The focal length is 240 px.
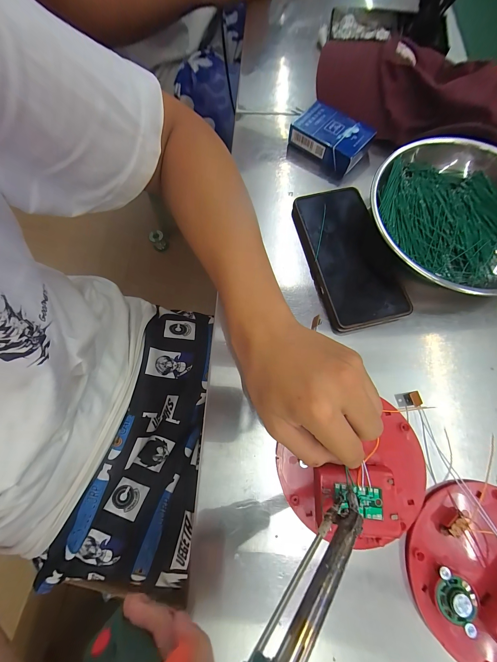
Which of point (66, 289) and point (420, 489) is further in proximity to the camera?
point (66, 289)

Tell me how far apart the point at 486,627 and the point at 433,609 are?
0.03 metres

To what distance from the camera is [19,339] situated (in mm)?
180

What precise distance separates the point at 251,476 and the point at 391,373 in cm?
33.5

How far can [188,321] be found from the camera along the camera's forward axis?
40.1cm

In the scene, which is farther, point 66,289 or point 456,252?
point 66,289

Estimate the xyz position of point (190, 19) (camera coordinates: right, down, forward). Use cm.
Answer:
(-12.1, -65.3, 51.1)

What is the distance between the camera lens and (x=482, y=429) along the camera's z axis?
0.22 meters

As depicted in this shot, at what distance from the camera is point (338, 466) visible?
0.20m

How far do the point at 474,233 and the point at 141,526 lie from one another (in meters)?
0.52

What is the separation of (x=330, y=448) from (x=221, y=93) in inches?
30.09

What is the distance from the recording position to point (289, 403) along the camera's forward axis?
0.16m

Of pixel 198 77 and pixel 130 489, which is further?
pixel 198 77

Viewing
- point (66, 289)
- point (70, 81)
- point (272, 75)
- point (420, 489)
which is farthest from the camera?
point (272, 75)

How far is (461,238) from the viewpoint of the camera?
0.26 metres

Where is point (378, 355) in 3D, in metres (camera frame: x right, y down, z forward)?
(0.129, 0.024, 0.242)

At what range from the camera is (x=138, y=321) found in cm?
38.4

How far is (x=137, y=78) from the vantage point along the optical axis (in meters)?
0.21

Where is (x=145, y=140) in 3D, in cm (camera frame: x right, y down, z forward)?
(-9.2, -17.1, 21.9)

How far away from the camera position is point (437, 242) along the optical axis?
0.849 ft

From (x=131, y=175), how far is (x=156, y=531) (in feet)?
1.29

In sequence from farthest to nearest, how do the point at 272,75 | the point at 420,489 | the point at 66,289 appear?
the point at 272,75
the point at 66,289
the point at 420,489

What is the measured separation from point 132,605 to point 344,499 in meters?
0.17
